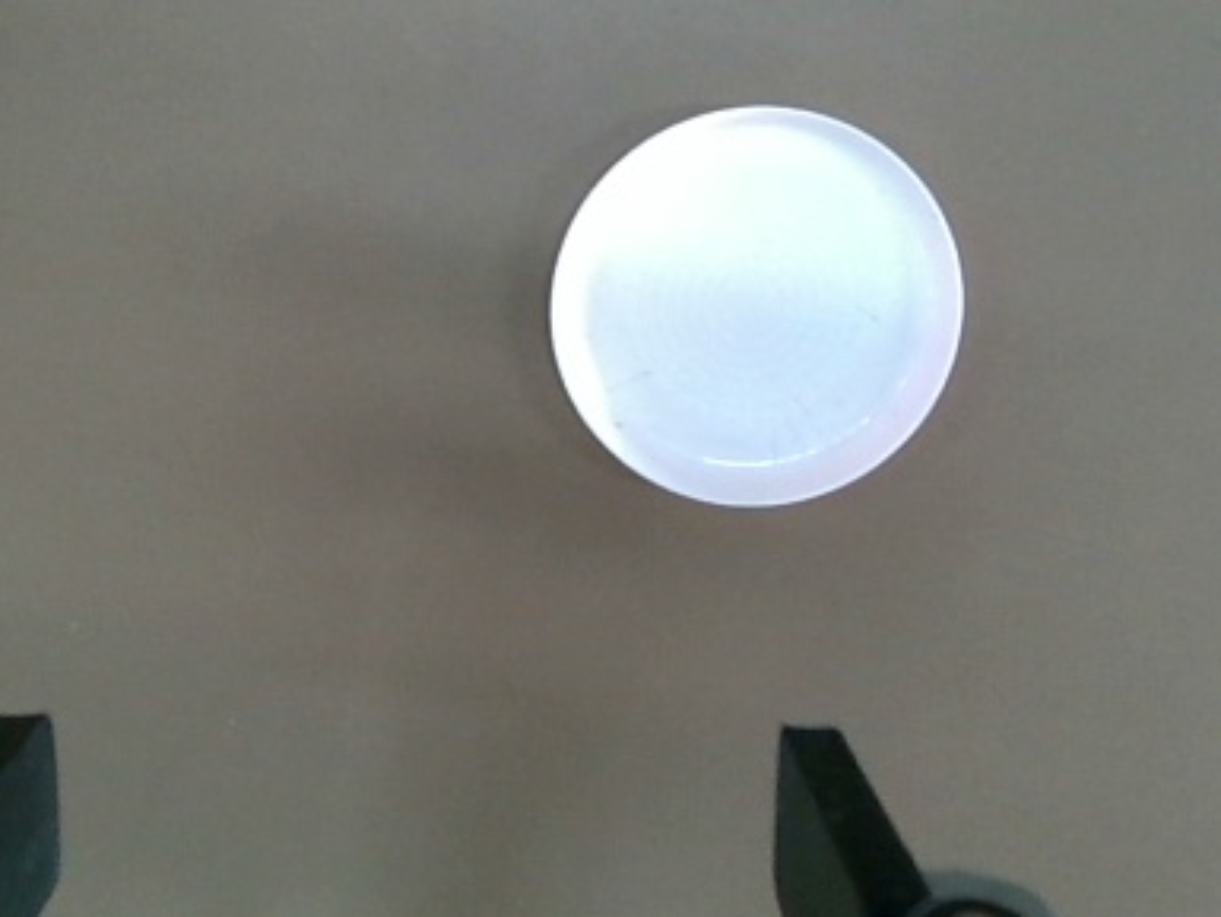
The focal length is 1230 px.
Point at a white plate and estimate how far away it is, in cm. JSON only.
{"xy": [759, 299], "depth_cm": 57.3}
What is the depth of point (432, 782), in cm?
63.5
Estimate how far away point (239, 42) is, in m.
0.565
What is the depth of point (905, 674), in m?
0.608
